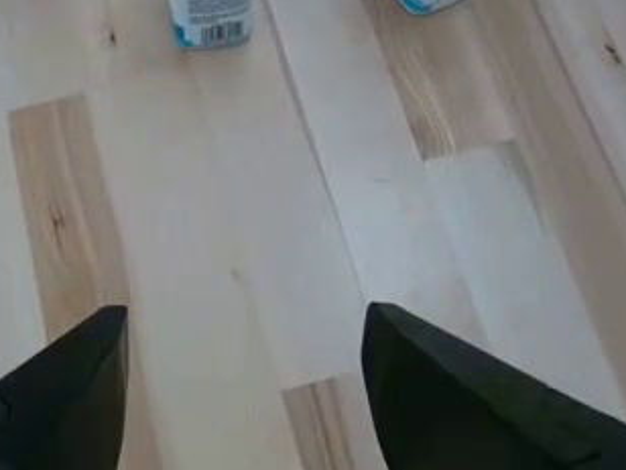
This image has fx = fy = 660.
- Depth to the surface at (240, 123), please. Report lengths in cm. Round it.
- 30 cm
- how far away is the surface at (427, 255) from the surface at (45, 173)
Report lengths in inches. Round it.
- 7 in
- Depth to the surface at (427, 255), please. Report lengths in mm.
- 293 mm
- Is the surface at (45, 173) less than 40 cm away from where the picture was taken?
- yes
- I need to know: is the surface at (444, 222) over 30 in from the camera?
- no
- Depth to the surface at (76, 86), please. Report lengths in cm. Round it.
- 29 cm
